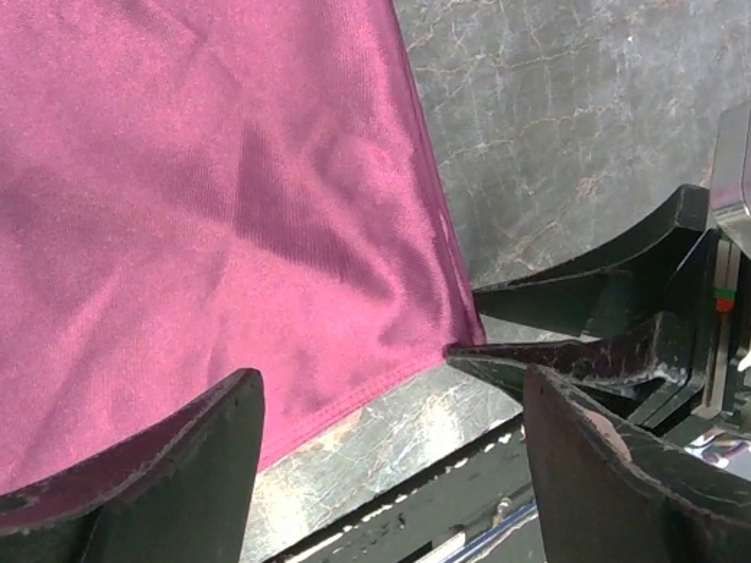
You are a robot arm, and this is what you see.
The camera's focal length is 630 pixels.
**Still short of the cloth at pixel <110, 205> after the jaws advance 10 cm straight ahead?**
No

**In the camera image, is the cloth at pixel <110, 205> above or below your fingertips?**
Above

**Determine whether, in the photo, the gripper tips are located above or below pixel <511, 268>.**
Below

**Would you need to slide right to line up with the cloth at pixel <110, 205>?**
No

